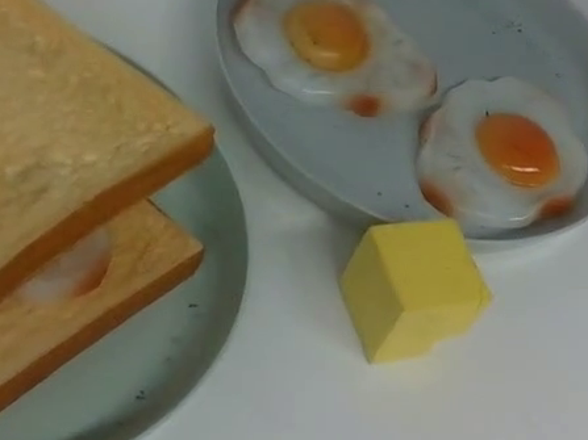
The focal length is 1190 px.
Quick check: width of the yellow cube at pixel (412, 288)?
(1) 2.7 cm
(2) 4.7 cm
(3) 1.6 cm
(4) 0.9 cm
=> 2
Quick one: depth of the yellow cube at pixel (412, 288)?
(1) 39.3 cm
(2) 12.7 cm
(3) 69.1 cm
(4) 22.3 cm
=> 1
